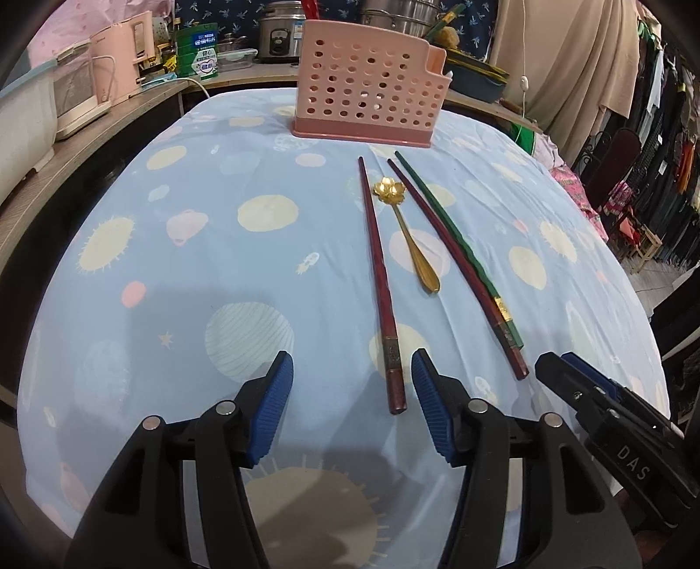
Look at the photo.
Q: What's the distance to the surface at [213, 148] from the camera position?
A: Maybe 24.5 cm.
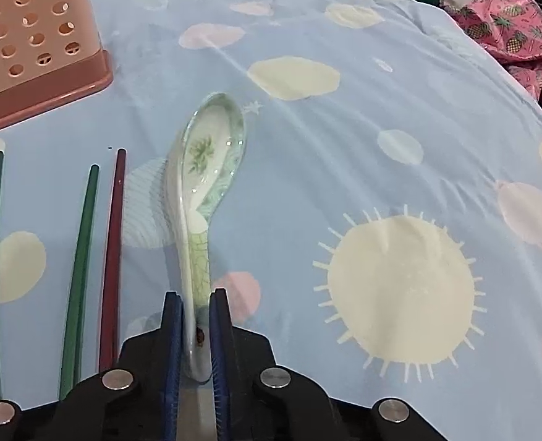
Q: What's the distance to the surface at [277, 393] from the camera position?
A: Maybe 7.4 cm.
